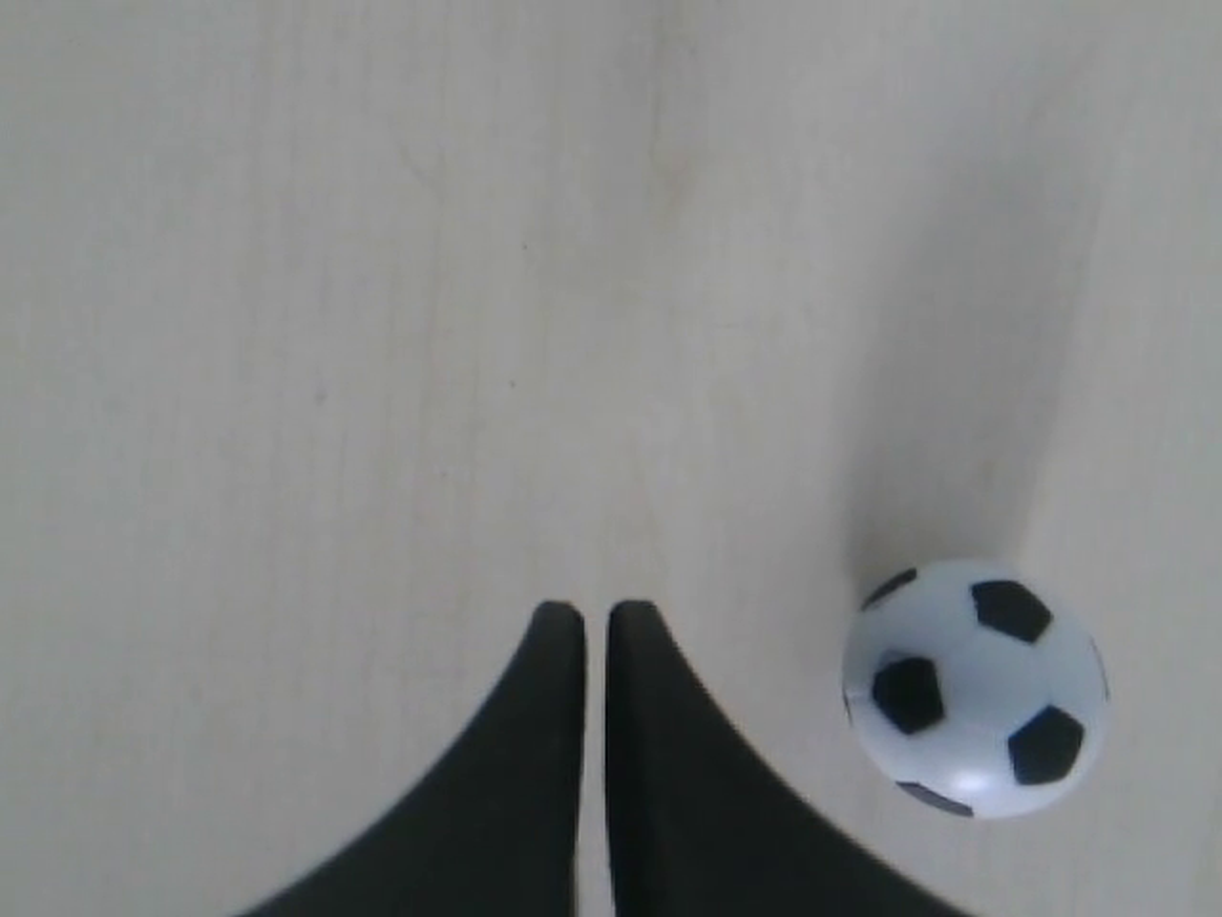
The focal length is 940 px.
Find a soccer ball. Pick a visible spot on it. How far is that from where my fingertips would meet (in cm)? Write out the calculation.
Where the fingertips would meet: at (604, 669), depth ≈ 12.0 cm
Soccer ball: at (976, 688), depth ≈ 12.0 cm
Forward = object depth - fingertip depth = 12.0 - 12.0 = 0.0 cm
Right of the fingertips ≈ 4.7 cm
Down from the fingertips ≈ 0.2 cm
Total distance = sqrt(forward^2 + right^2 + down^2) = sqrt(0.0^2 + 4.7^2 + 0.2^2) = 4.7 cm
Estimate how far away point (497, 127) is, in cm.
13.4
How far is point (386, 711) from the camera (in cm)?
14.3
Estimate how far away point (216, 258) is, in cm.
13.1
